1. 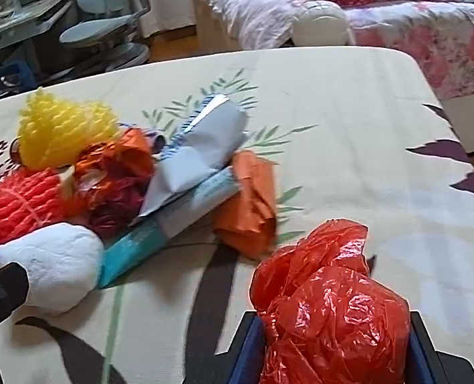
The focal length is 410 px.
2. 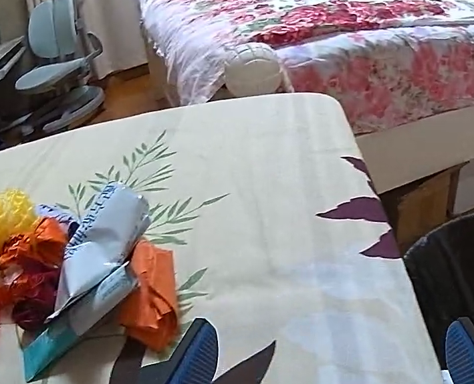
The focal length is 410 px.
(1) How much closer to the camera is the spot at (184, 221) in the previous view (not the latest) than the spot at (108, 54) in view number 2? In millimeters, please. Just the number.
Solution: 2575
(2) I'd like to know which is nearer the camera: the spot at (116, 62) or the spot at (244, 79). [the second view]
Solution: spot at (244, 79)
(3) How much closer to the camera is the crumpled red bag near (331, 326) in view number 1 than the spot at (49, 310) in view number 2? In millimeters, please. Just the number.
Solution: 121
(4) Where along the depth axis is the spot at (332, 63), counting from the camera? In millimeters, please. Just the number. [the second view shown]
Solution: 696
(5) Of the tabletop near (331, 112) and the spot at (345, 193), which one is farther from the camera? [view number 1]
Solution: tabletop near (331, 112)
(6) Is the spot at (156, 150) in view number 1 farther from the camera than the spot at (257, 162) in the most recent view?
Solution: no
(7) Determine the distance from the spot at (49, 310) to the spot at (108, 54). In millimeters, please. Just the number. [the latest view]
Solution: 2894
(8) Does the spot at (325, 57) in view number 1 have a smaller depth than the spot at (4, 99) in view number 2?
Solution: yes
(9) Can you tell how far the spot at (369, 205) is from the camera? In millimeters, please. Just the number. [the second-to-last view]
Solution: 227
